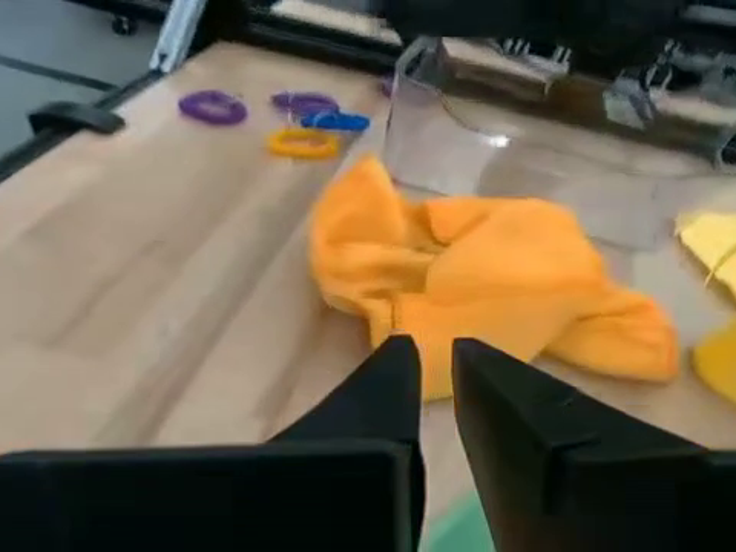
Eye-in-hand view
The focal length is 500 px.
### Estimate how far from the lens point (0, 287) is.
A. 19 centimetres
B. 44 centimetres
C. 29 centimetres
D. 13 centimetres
C

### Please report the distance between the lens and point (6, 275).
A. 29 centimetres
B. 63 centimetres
A

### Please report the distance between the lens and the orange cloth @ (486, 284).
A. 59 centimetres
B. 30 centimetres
B

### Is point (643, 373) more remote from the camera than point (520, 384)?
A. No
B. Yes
B

